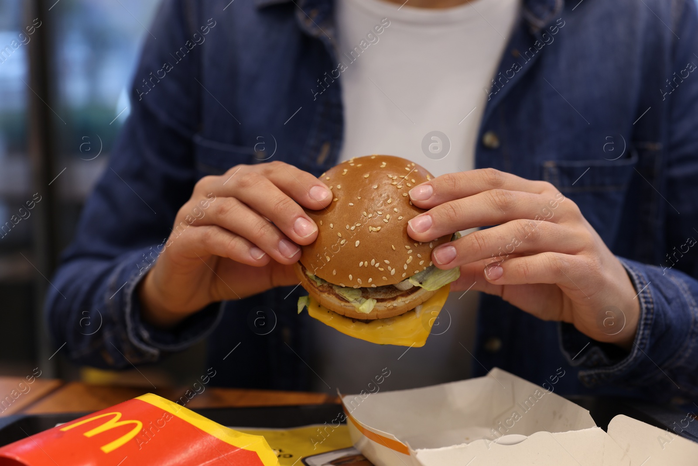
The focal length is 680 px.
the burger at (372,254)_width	103 mm
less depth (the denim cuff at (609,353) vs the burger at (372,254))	the burger
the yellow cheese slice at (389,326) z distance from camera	384 mm
